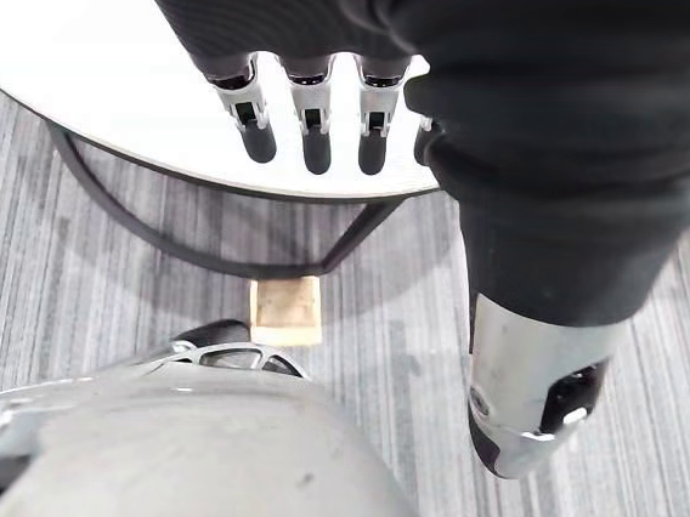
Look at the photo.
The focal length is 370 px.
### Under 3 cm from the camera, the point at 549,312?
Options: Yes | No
No

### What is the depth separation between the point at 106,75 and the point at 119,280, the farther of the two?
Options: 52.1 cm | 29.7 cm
29.7 cm

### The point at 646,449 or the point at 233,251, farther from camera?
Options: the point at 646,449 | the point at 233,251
the point at 646,449

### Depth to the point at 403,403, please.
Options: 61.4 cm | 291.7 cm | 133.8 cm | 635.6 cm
61.4 cm

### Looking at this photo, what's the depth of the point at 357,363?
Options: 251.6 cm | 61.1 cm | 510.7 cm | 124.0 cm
61.1 cm

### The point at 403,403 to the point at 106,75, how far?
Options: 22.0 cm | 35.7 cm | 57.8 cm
57.8 cm

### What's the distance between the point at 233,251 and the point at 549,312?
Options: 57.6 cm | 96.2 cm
57.6 cm

